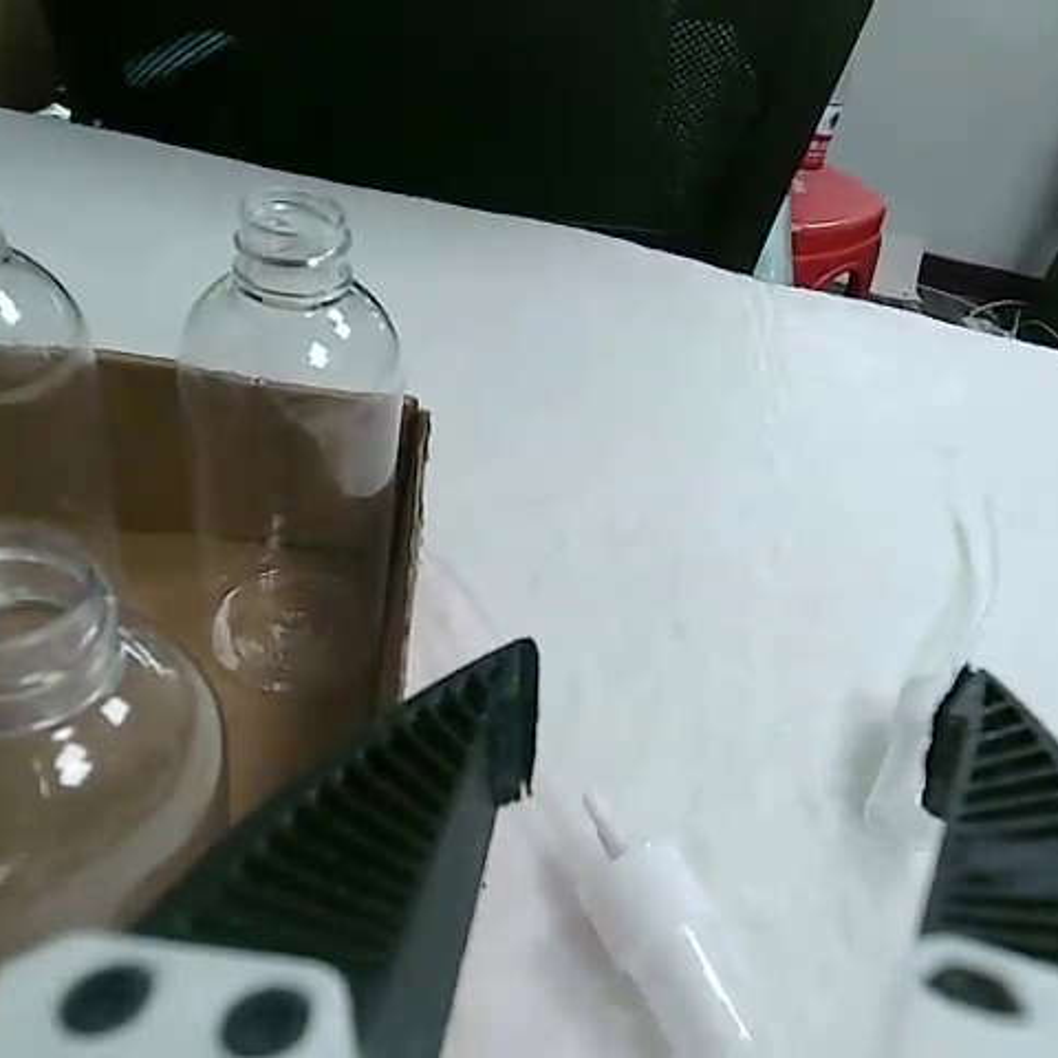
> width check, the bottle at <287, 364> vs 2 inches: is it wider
No.
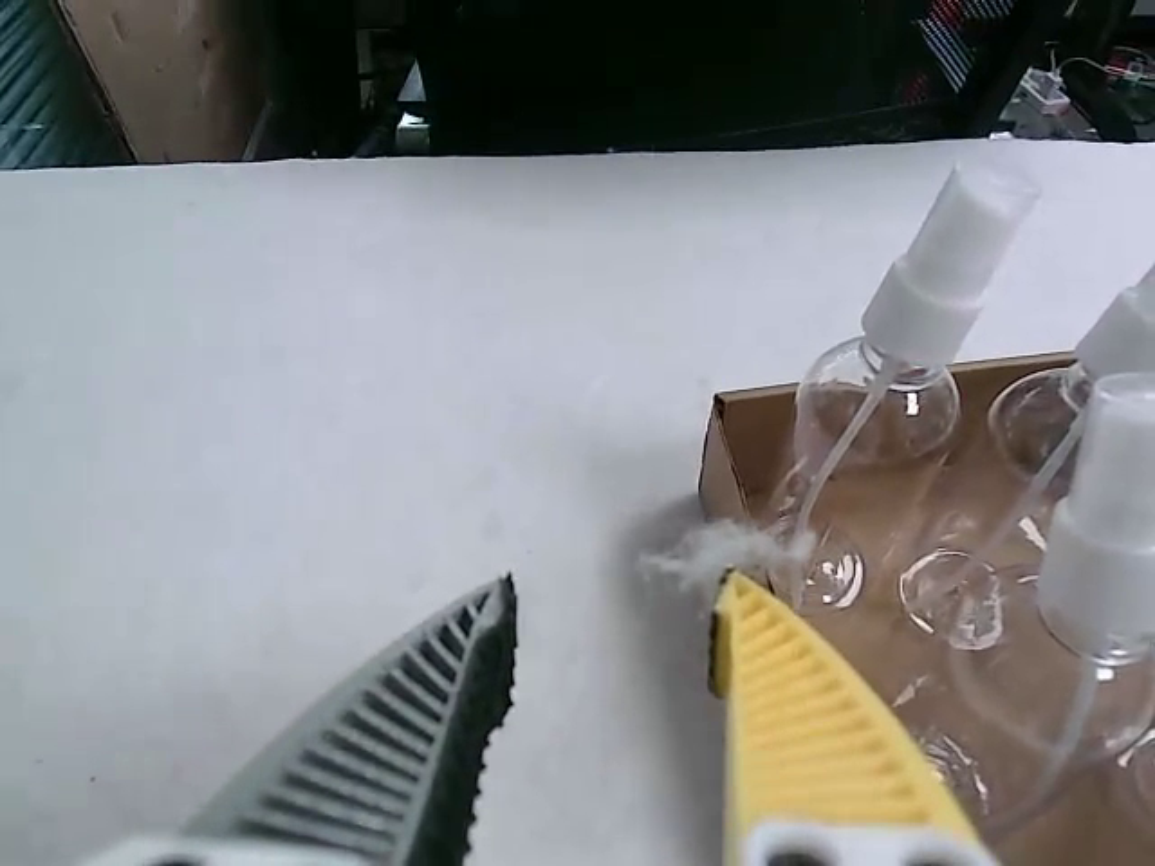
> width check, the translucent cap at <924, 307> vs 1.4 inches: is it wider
No.
